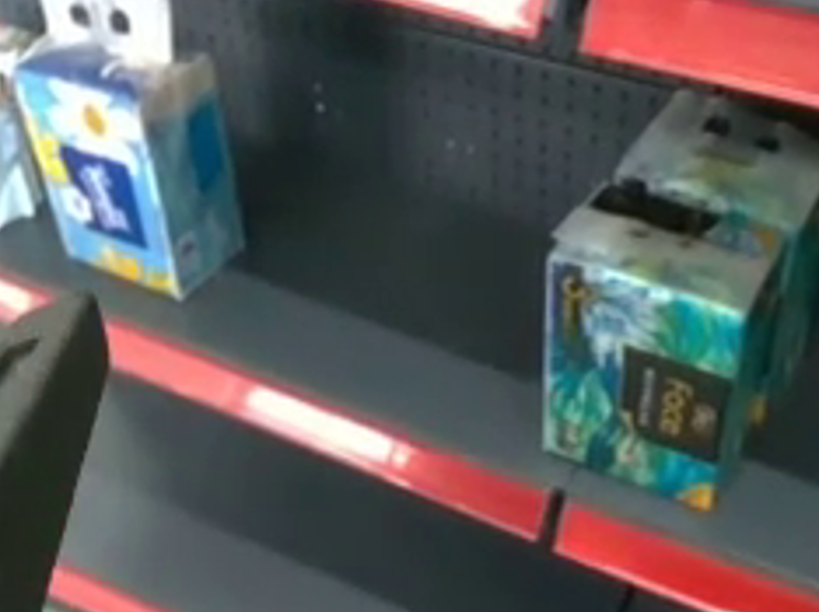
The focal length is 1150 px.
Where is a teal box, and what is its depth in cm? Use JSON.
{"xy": [656, 299], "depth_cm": 69.4}
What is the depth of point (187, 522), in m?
1.223
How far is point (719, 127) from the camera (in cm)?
81.2
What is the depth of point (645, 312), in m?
0.704
